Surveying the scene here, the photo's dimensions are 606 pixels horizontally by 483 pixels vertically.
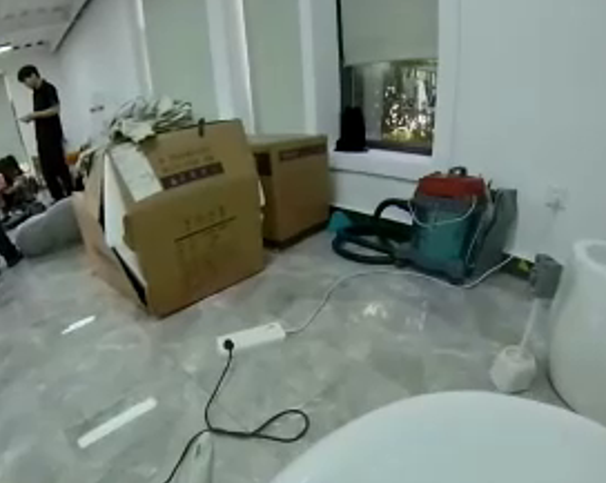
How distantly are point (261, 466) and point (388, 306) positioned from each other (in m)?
0.816

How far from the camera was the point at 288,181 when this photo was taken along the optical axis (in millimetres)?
1773

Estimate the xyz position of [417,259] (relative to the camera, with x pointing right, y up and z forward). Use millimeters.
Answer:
(534, -70, 1545)

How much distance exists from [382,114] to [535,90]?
1003mm

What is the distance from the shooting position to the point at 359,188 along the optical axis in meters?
2.097

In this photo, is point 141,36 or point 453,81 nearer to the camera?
point 453,81

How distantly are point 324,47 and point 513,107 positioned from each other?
1230mm

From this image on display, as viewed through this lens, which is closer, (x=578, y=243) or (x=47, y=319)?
(x=578, y=243)

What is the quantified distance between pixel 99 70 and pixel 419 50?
14.662ft

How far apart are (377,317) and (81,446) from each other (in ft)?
3.486

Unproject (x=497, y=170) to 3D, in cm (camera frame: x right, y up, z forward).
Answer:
(89.9, 36.5, 150.0)

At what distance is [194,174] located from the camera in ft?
3.986

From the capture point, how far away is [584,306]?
69.8 centimetres

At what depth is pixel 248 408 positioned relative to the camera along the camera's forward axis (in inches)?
32.08

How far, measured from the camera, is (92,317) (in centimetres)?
129.3

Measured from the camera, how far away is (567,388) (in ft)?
2.493

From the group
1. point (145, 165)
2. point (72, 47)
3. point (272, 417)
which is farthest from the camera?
point (72, 47)

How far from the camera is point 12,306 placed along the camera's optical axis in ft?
4.725

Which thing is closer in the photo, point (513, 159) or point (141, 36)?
point (513, 159)

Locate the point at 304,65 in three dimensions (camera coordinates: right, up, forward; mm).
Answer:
(14, 1130, 2143)

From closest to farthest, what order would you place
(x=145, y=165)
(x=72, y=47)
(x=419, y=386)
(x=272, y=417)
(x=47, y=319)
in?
(x=272, y=417)
(x=419, y=386)
(x=145, y=165)
(x=47, y=319)
(x=72, y=47)

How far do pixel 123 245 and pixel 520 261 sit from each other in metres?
1.709

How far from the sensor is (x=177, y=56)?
10.570 ft
